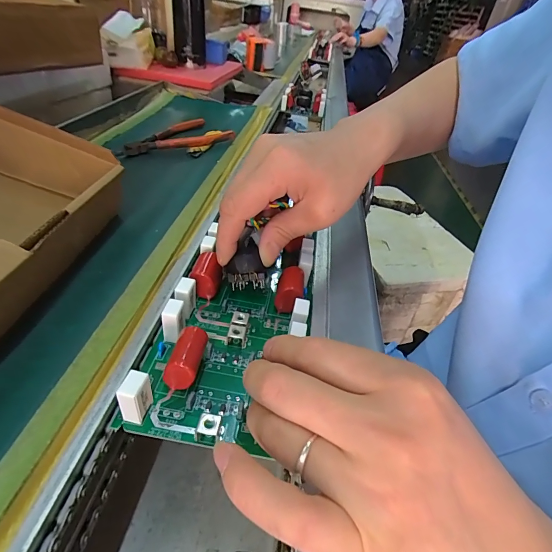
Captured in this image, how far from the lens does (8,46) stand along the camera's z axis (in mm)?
406

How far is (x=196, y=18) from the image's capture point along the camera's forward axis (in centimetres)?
75.2

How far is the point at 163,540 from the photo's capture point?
21.7 centimetres

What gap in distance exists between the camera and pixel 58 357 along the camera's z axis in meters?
0.179

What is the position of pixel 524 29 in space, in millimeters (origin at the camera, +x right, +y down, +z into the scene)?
(177, -176, 245)

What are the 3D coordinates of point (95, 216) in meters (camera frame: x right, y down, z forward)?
(-0.146, -0.048, 0.278)

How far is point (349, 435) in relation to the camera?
0.378ft

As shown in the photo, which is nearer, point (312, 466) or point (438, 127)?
point (312, 466)

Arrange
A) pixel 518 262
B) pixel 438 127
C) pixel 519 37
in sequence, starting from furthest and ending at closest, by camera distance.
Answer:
pixel 438 127
pixel 519 37
pixel 518 262

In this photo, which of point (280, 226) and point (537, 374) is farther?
point (280, 226)

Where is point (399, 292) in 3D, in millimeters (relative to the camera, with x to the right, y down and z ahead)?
(258, 34, 716)

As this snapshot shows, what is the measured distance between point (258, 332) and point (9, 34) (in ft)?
1.549

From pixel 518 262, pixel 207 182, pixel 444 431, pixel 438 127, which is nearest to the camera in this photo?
pixel 444 431

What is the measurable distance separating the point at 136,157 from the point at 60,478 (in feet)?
1.179

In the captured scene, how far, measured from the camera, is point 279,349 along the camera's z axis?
0.536 ft

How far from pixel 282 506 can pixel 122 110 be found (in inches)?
21.71

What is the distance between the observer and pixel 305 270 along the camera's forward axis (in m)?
0.253

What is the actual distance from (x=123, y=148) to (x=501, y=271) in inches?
16.10

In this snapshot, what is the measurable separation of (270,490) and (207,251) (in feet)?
0.571

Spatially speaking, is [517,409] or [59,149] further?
[59,149]

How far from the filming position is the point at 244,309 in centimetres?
24.0

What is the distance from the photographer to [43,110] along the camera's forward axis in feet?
1.733

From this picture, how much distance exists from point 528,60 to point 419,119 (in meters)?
0.074
